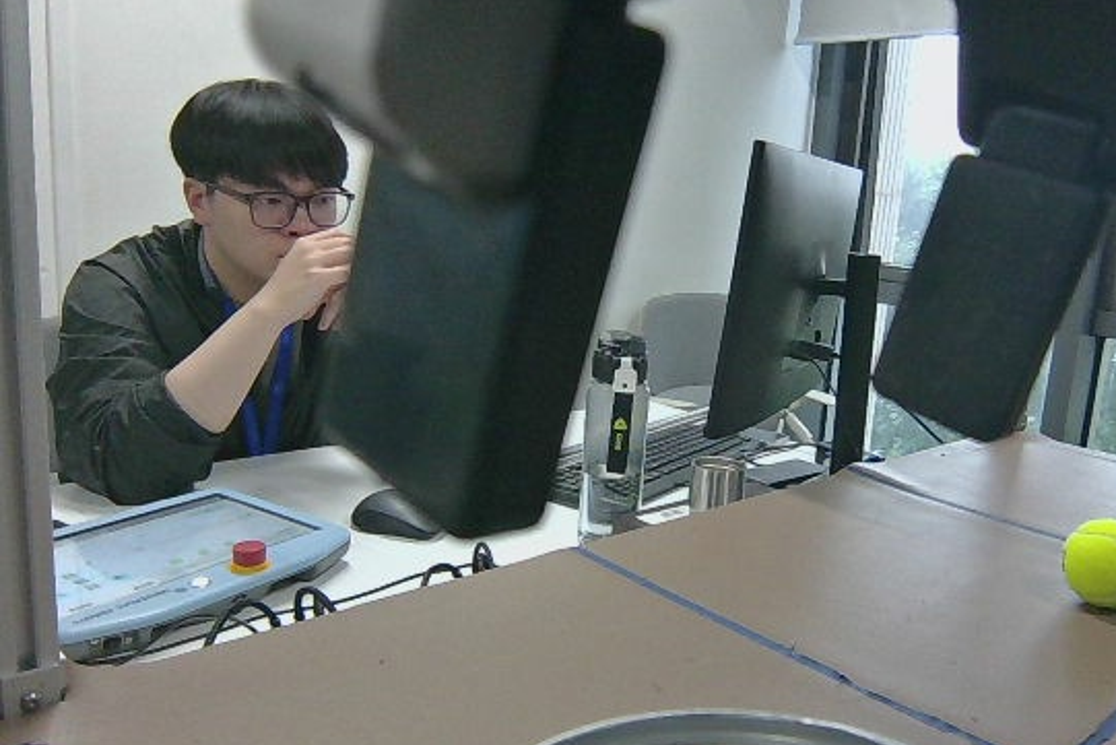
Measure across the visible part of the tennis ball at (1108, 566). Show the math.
Physical size: about 6.7 cm
Opposite edges: (1108, 519), (1108, 607)
Size in pixels = 607 - 519 = 88 px
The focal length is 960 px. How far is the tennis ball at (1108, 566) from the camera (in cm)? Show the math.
Depth = focal length * physical size / size in pixels = 960 * 6.7 / 88 = 73.1 cm
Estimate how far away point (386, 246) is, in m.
0.12
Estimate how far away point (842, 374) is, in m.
1.22
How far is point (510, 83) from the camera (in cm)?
8.1
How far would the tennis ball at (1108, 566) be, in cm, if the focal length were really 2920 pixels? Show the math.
Depth = focal length * physical size / size in pixels = 2920 * 6.7 / 88 = 222.3 cm
